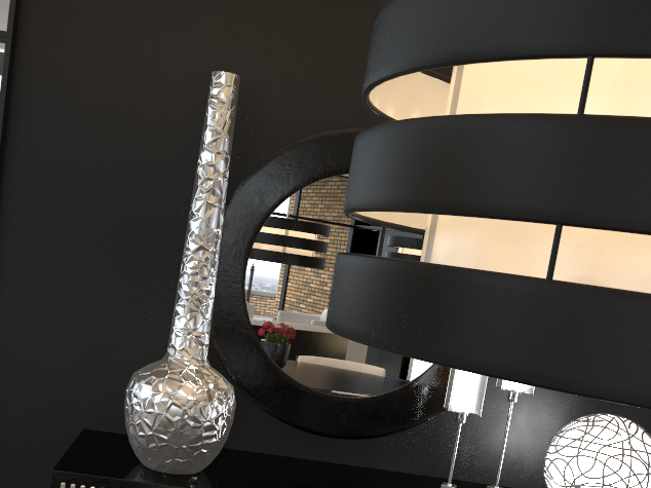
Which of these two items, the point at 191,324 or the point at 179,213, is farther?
the point at 179,213

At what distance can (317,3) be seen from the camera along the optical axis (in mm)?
3175

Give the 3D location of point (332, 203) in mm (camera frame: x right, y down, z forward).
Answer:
(20, -134, 3163)

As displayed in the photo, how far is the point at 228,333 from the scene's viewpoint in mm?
3113

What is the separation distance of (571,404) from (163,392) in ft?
4.98

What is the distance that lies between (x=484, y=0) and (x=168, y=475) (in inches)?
89.5

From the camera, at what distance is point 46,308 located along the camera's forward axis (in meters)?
3.07

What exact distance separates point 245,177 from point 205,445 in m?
0.96

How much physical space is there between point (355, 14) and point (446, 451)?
5.05 feet

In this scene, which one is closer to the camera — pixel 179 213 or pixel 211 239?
pixel 211 239

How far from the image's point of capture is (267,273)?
3138 mm

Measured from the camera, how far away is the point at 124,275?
10.2 feet

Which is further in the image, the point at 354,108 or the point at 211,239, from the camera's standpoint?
the point at 354,108

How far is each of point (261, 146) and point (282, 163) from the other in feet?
0.32

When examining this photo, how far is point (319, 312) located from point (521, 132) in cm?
260

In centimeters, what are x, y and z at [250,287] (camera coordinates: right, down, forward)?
(-26, 15, 313)

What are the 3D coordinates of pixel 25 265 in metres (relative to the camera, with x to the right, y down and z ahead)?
(-1.03, 0.07, 3.06)

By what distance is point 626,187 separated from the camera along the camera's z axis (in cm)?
54

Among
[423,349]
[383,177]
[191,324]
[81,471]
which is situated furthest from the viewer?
[191,324]

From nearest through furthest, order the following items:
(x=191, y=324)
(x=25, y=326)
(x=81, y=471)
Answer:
(x=81, y=471)
(x=191, y=324)
(x=25, y=326)

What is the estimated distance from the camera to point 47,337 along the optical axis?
3.07m

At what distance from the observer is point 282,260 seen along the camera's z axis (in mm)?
3144

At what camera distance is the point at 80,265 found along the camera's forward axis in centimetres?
308
